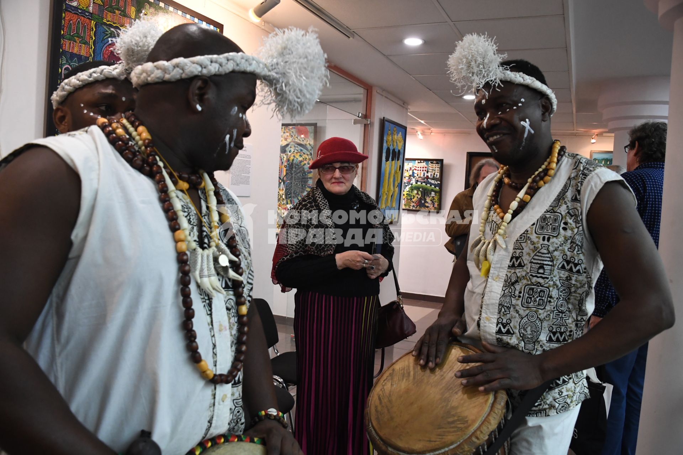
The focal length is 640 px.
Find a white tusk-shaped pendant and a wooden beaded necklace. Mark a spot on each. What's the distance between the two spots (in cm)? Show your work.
White tusk-shaped pendant: at (205, 274), depth ≈ 115.1 cm
Wooden beaded necklace: at (180, 230), depth ≈ 112.2 cm
Offset in the image plane ≈ 8.7 cm
Depth offset = 115.1 − 112.2 = 2.9 cm
Total distance = √(offset in the image plane² + depth offset²) = √(8.7² + 2.9²) = 9.2 cm
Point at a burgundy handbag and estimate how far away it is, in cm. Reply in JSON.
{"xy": [393, 321], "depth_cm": 254.3}
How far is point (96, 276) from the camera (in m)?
1.034
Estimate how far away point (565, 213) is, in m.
1.480
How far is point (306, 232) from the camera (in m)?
2.518
